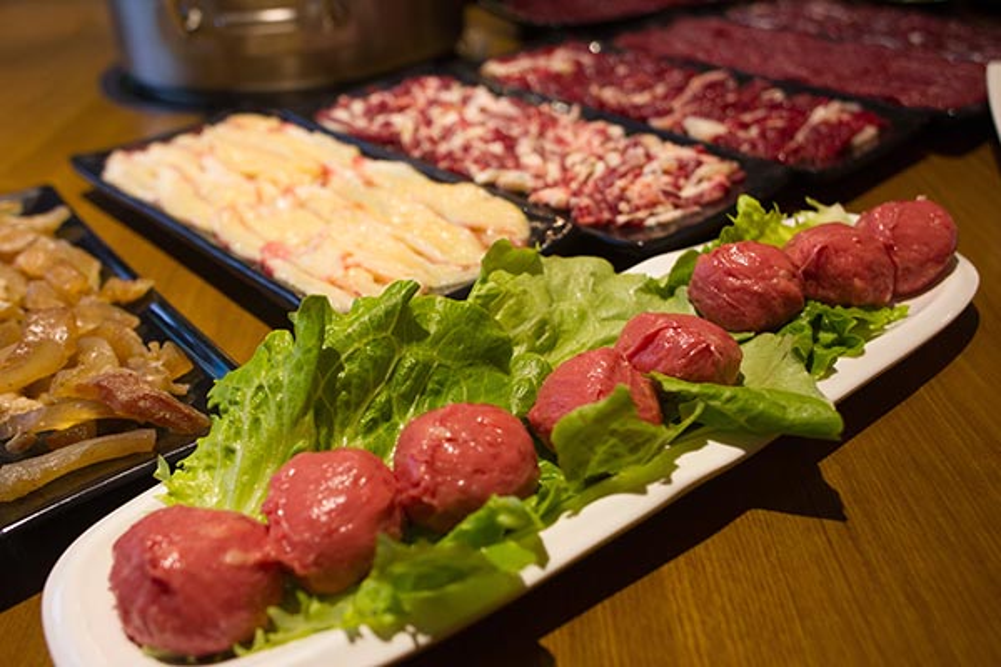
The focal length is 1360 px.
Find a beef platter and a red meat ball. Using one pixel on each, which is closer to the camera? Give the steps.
Beef platter: at (553, 157), depth ≈ 70.0 cm
Red meat ball: at (194, 579), depth ≈ 41.7 cm
Comparison: 41.7 < 70.0
Closer: red meat ball
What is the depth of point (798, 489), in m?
0.489
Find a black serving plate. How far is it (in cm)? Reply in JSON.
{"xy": [252, 270], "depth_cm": 59.8}
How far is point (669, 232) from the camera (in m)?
0.620
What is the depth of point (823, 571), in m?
0.459
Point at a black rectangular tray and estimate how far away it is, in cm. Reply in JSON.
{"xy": [604, 237], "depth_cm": 61.9}
